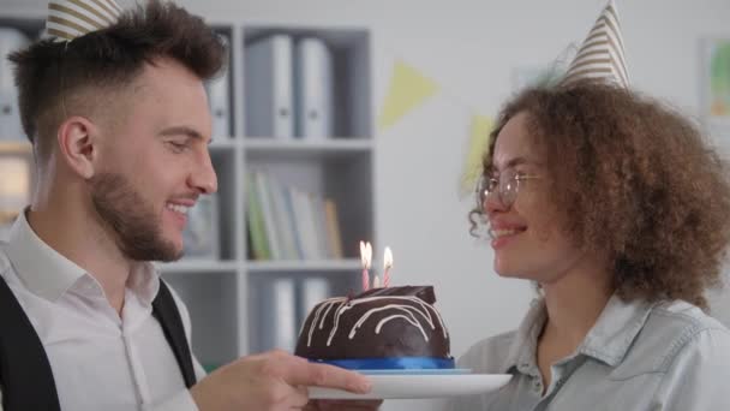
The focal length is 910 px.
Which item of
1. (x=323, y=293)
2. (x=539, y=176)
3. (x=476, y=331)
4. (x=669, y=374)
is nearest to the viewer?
(x=669, y=374)

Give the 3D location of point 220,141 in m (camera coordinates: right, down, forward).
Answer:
(-0.52, -0.23, 3.27)

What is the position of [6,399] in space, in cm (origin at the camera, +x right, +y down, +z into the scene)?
(-55, 30, 139)

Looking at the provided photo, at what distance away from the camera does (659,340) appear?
1.56 meters

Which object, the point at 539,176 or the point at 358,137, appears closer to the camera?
the point at 539,176

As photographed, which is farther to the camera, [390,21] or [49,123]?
[390,21]

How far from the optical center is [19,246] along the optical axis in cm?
158

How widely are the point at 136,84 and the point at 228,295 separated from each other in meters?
1.84

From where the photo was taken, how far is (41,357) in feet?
4.71

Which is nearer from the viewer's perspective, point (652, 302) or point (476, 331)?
point (652, 302)

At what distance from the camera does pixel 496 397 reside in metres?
1.80

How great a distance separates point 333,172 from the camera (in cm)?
379

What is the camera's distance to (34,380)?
1.42 metres

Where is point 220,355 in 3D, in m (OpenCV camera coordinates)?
(-0.58, 0.60, 3.65)

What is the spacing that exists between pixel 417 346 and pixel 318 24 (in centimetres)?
212

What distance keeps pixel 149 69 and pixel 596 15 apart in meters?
3.03

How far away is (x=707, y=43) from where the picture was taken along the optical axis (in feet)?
14.4

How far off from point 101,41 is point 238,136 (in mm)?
1635

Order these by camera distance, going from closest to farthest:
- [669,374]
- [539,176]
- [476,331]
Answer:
1. [669,374]
2. [539,176]
3. [476,331]

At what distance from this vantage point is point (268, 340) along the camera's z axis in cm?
338

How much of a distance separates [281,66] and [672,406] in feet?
7.25

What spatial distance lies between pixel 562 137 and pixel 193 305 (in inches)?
87.7

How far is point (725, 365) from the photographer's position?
151 centimetres
